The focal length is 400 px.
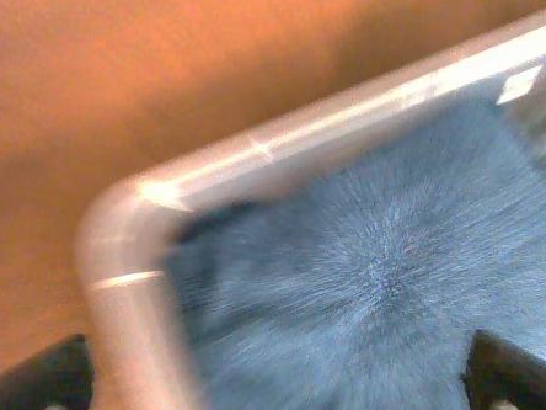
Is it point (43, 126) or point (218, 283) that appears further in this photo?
point (43, 126)

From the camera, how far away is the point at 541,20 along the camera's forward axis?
28.6 centimetres

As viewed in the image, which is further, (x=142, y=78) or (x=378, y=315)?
(x=142, y=78)

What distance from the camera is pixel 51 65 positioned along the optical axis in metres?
0.309

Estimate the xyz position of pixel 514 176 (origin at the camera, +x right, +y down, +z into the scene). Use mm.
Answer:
(96, -11, 156)

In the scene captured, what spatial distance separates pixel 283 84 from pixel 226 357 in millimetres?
205

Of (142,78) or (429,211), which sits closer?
(429,211)

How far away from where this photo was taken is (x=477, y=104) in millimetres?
158

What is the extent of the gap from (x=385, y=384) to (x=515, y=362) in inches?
3.40

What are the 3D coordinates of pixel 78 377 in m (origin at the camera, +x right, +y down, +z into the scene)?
(-0.043, 0.038, 0.089)

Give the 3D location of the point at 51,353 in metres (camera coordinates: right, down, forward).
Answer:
(-0.045, 0.030, 0.081)

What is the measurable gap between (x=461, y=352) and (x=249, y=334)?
3.24 inches

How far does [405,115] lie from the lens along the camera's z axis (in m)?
0.153

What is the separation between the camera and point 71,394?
0.086 metres

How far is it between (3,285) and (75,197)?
3.20 inches

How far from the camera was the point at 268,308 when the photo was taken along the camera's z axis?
0.156 meters

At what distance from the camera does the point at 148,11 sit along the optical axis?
12.16 inches

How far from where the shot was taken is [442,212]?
0.497 feet

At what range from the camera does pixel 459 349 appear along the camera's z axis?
150mm

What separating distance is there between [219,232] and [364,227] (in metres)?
0.059

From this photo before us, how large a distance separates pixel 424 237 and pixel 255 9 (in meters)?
0.231
